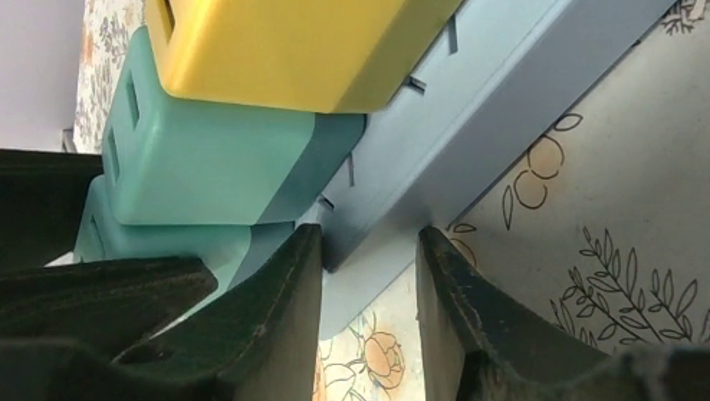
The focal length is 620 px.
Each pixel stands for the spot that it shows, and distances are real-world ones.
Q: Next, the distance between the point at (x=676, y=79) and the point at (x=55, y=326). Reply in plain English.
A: The actual distance between the point at (x=676, y=79) and the point at (x=55, y=326) is close to 0.128 metres.
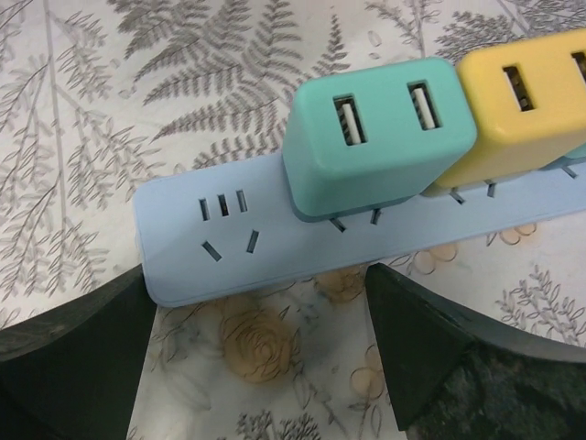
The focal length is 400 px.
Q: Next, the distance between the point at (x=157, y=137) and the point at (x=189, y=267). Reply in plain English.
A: The actual distance between the point at (x=157, y=137) and the point at (x=189, y=267) is close to 0.068 metres.
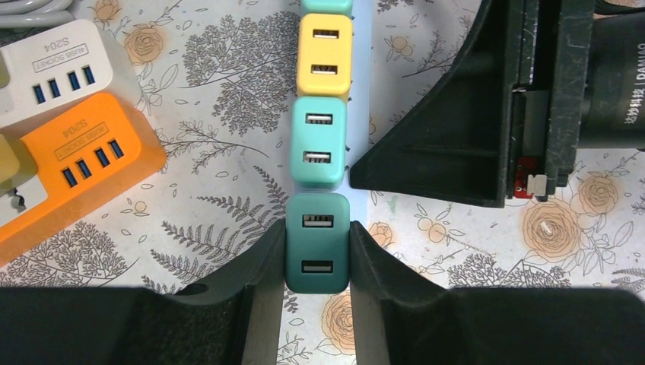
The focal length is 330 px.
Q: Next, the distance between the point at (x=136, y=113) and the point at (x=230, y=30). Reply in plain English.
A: The actual distance between the point at (x=136, y=113) and the point at (x=230, y=30) is close to 0.087 metres.
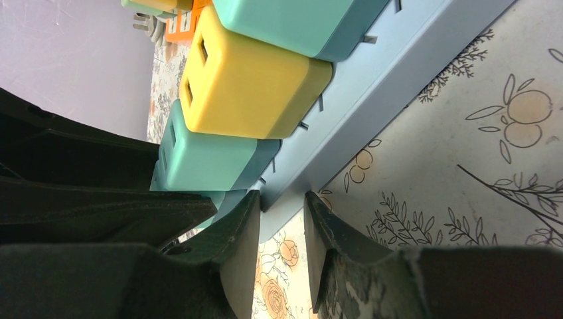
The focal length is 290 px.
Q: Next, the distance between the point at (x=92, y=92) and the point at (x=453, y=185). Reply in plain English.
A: The actual distance between the point at (x=92, y=92) and the point at (x=453, y=185) is close to 0.640 metres.
